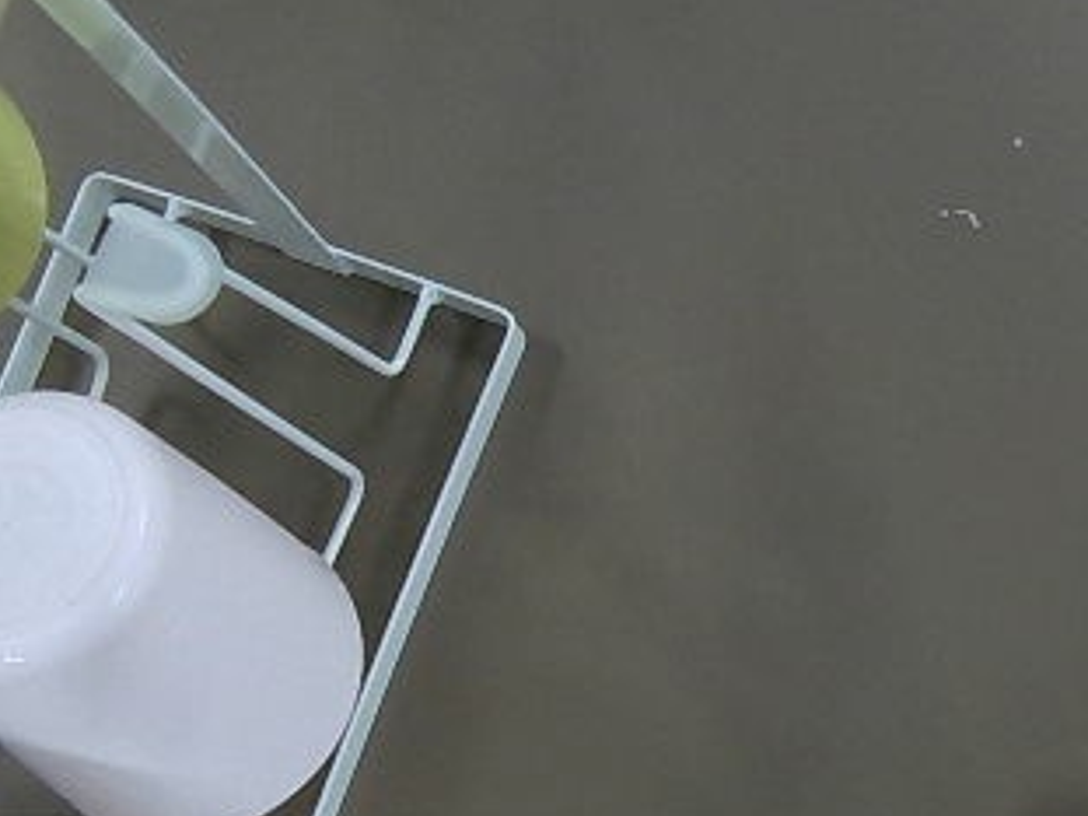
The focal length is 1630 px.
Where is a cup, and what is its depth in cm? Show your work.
Pixel: (117, 614)
Edges: (5, 743), (218, 483)
Apparent size = sqrt((218 - 5)^2 + (743 - 483)^2) = 336 px
Real size ≈ 6.2 cm
Depth = focal length * real size / apparent size = 1630 * 6.2 / 336 = 30.1 cm
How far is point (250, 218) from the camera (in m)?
0.451
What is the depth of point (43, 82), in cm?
46.9
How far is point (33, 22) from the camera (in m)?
0.471
